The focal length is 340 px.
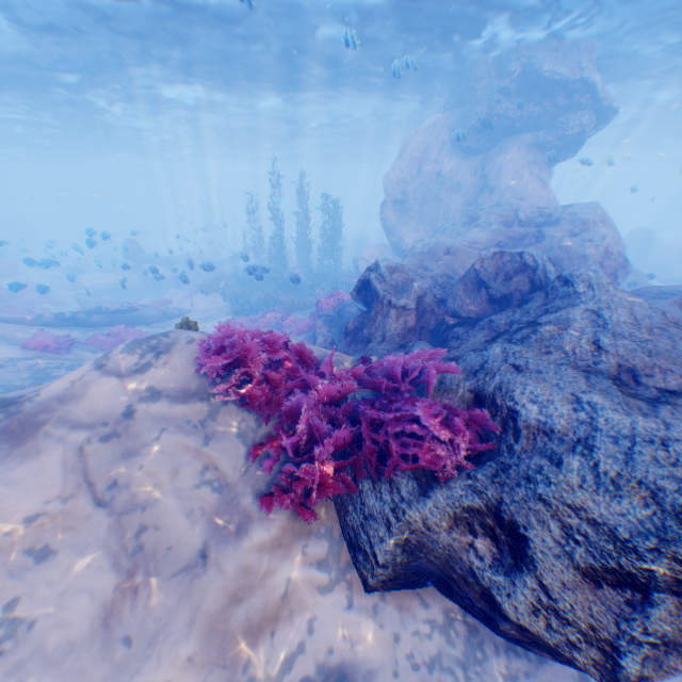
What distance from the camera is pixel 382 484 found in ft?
12.6

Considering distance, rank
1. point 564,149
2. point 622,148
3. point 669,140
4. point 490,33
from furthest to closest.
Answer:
point 622,148 > point 669,140 > point 564,149 > point 490,33

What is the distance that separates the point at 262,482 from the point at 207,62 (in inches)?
874

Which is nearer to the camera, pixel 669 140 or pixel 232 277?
pixel 232 277

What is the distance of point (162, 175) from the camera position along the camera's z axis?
6159 centimetres

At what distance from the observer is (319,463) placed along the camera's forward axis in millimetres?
4098

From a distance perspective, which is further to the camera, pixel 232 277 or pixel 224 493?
pixel 232 277

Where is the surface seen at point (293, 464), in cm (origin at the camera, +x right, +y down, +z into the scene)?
(-59, 153, 424)

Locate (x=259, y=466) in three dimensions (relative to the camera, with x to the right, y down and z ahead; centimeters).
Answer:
(-99, 152, 414)

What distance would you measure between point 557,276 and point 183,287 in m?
29.8

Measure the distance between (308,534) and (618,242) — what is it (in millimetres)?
13070

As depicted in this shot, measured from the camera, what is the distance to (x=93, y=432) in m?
3.75

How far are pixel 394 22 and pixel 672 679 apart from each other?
66.6 ft

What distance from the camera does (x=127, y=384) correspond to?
4195 mm

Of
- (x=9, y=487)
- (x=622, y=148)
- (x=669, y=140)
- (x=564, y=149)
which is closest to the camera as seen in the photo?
(x=9, y=487)

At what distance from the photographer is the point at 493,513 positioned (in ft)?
11.0

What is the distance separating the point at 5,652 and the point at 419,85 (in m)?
27.2

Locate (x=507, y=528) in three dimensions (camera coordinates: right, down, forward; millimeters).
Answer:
(1593, 1787, 3258)

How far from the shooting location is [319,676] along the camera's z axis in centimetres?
300

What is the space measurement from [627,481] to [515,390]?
1331 millimetres

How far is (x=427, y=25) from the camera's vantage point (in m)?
14.6

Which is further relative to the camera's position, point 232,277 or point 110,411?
point 232,277

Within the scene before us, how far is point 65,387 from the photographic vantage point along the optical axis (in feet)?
13.1
